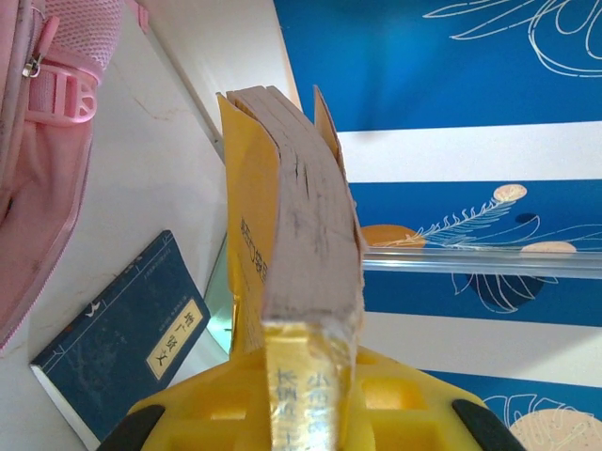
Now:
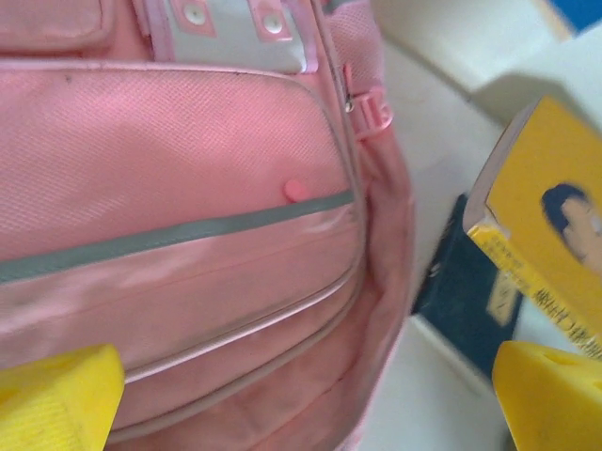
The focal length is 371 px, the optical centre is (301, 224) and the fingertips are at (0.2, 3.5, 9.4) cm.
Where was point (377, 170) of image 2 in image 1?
[42, 169]
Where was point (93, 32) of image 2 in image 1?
out of view
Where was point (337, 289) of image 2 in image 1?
out of view
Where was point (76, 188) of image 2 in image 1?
out of view
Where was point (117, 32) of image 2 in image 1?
out of view
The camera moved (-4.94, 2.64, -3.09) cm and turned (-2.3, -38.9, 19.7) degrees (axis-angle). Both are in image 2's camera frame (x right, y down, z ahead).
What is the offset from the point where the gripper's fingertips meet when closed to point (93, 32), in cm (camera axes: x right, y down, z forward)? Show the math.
Same point in image 1: out of view, so can't triangulate
Estimated depth: about 18.3 cm
Right of the camera: about -10.4 cm
Down from the camera: about -9.6 cm
From the fingertips = (right, down, depth) - fingertips = (-10.4, -9.6, 18.3) - (0.2, 3.5, 9.4) = (-10.6, -13.1, 8.9) cm
Would the fingertips close on that exact spot? no
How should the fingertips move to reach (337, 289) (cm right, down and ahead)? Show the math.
Same point in image 1: out of view, so can't triangulate
Estimated depth: about 21.8 cm
Right of the camera = (x - centre x) * depth / focal length = (337 - 301) * 21.8 / 371 = 2.1 cm
Down from the camera = (y - centre y) * depth / focal length = (289 - 224) * 21.8 / 371 = 3.8 cm
From the fingertips = (right, down, depth) - fingertips = (2.1, 3.8, 21.8) - (0.2, 3.5, 9.4) = (1.9, 0.3, 12.4) cm
Would the fingertips close on that exact spot? no
